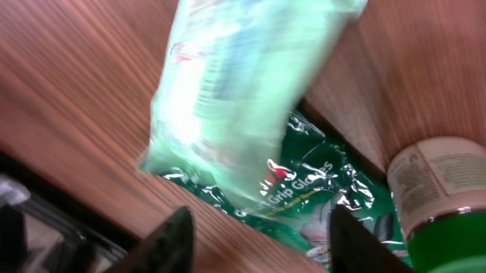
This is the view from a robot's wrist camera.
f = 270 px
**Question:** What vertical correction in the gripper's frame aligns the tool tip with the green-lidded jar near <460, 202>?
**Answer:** down: 1.0 inches

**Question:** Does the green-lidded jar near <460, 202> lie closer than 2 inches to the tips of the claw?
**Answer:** no

